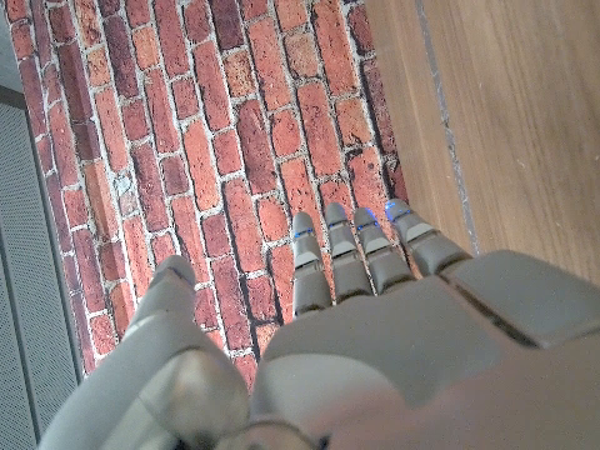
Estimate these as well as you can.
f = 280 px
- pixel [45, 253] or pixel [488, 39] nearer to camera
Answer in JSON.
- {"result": "pixel [488, 39]"}
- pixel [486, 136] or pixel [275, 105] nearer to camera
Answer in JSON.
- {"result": "pixel [486, 136]"}
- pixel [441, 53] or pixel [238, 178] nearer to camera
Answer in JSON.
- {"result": "pixel [441, 53]"}
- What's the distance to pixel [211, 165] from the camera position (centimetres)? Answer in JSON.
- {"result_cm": 60.7}
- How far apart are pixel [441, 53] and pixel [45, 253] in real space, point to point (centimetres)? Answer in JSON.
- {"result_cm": 163.6}
